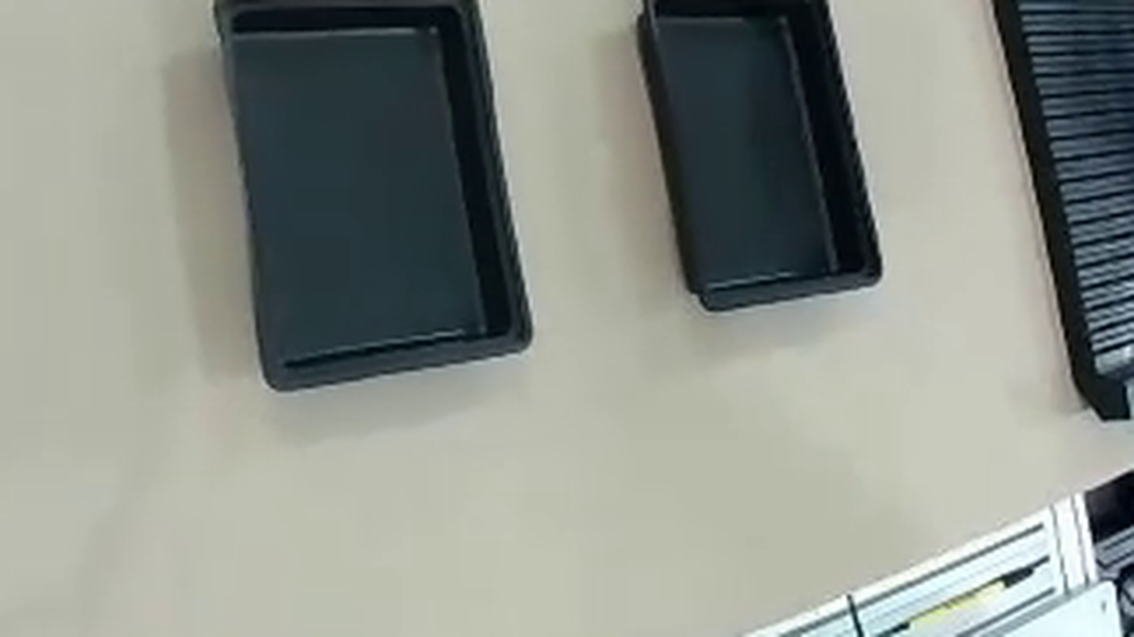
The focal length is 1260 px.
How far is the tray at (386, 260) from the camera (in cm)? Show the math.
Physical size ≈ 12.8 cm
Edge pixels: (246, 192), (499, 156)
Apparent size = sqrt((499 - 246)^2 + (192 - 156)^2) = 256 px
Distance from the camera = focal length * physical size / apparent size = 1260 * 12.8 / 256 = 63.0 cm
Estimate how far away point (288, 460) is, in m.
0.587
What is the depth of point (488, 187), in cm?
63.1
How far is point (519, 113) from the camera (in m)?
0.672
